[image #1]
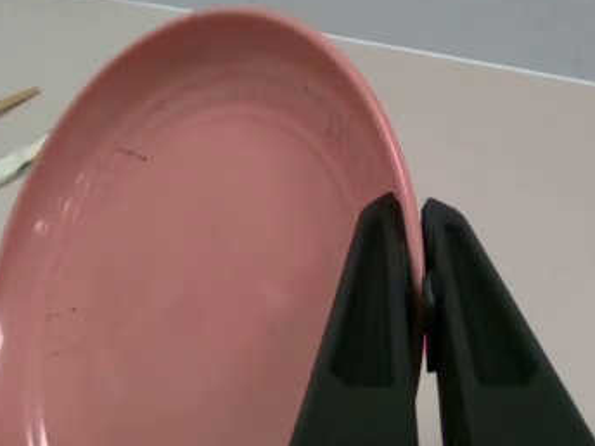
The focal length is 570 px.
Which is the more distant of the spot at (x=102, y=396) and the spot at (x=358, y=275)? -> the spot at (x=102, y=396)
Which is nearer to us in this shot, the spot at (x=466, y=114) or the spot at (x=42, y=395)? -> the spot at (x=42, y=395)
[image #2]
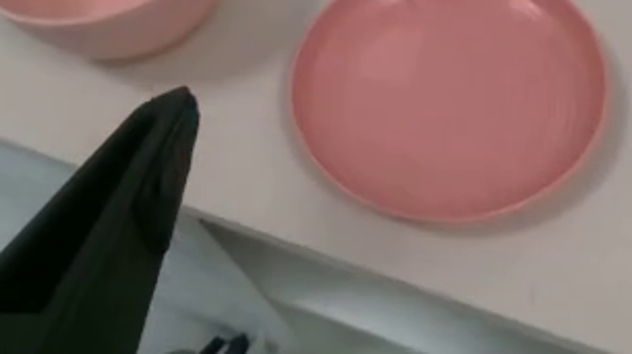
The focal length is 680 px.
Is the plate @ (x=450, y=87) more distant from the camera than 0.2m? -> yes
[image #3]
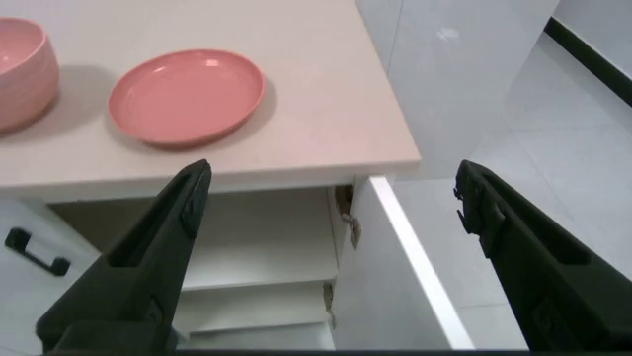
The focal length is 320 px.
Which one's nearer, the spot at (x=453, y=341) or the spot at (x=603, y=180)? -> the spot at (x=453, y=341)
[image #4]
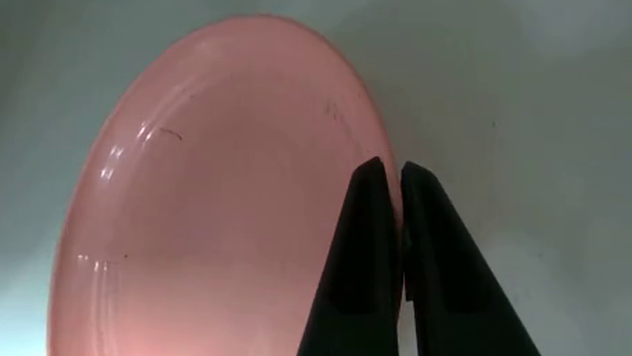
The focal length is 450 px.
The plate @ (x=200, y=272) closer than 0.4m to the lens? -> yes
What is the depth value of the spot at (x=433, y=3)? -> 0.231m
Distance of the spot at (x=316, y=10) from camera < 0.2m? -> no
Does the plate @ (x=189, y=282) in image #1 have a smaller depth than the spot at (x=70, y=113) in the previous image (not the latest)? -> yes
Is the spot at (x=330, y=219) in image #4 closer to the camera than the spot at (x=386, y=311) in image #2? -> yes
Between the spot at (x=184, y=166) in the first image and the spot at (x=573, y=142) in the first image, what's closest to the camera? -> the spot at (x=184, y=166) in the first image
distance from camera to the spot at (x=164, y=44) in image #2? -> 0.392m
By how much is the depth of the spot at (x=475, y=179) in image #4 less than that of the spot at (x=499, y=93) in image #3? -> 0.845m
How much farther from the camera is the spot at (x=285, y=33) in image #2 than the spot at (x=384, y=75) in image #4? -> 0.188m
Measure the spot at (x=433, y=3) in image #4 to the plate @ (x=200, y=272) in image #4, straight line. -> 0.173m
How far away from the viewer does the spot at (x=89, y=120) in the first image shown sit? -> 0.186m
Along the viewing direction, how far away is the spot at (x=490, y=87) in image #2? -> 0.355m
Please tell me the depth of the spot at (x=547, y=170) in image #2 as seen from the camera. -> 0.323m
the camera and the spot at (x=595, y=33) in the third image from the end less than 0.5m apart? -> yes
